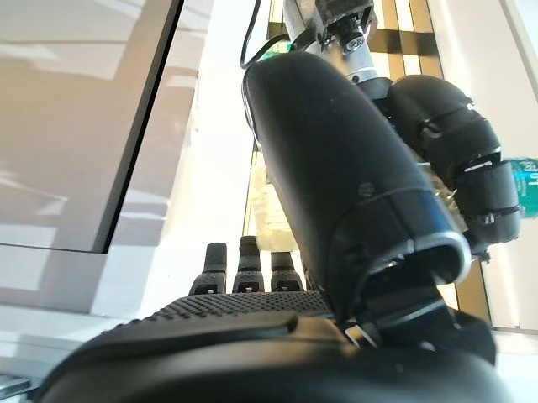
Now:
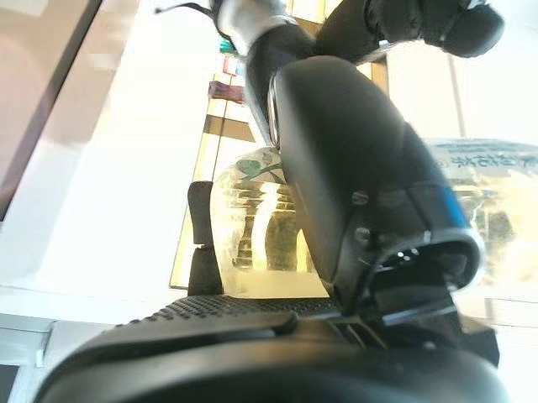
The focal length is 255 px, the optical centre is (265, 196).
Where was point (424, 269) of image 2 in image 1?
on the gripper
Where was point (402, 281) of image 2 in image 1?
on the gripper
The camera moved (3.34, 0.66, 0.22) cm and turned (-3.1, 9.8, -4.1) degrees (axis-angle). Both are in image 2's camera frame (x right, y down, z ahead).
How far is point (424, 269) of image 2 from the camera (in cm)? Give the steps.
In image 1: it moves with the camera, so can't triangulate
Estimated depth ≈ 5.2 cm
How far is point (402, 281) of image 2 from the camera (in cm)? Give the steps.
In image 1: it moves with the camera, so can't triangulate
Estimated depth ≈ 5.2 cm
